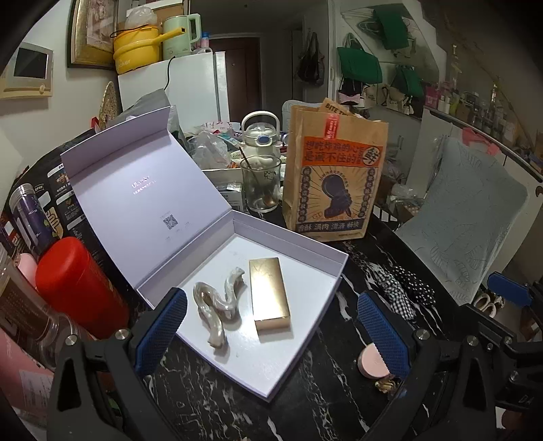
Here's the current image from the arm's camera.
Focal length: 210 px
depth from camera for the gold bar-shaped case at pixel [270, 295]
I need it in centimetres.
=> Roughly 25.8 centimetres.
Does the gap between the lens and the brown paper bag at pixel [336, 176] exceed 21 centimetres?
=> Yes.
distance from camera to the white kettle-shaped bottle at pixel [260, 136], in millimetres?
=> I'd say 455 millimetres.
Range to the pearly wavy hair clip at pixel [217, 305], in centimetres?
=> That's 25.0 centimetres.
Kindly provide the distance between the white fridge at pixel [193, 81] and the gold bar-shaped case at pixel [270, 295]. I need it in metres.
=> Just about 0.941 metres.
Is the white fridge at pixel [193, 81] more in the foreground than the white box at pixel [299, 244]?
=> No.
